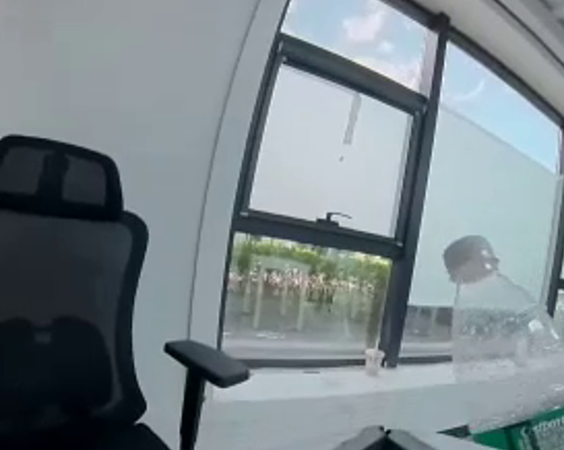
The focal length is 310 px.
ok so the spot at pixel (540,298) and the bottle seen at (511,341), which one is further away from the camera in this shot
The spot at pixel (540,298) lies farther out.
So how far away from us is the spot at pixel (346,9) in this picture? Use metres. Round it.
I'd estimate 1.5 metres.
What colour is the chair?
The chair is black.
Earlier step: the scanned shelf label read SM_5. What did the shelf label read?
It read SM_5.
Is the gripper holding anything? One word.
Unclear
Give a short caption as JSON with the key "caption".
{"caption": "An office chair beside a wide window with plants outside"}
